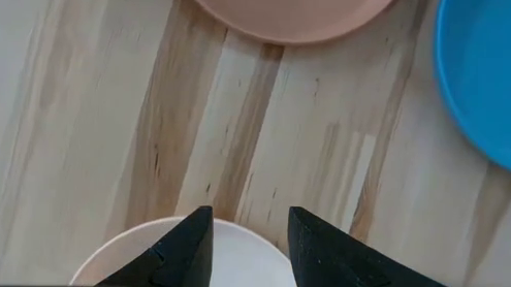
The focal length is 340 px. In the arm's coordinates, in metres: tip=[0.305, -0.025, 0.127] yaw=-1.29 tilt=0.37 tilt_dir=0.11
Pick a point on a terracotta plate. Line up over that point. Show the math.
Terracotta plate: at (287, 9)
Spot straight below the gripper: (227, 192)
Gap right in the picture ~ 0.045 m
Gap up in the picture ~ 0.134 m
Picture right, in the arm's axes = (cos(yaw), sin(yaw)) = (cos(-1.29), sin(-1.29)) = (0.277, -0.961)
Picture up, in the arm's axes = (-sin(yaw), cos(yaw)) = (0.961, 0.277)
Move = gap right * picture right + gap up * picture up = 0.045 * (0.277, -0.961) + 0.134 * (0.961, 0.277) = (0.141, -0.006) m
Goal = tip + move = (0.305, -0.025) + (0.141, -0.006) = (0.446, -0.031) m
Distance to move = sqrt(0.141**2 + (-0.006)**2) = 0.141 m
Lined up before moving (within 0.02 m)? 0.141 >= 0.02, so no
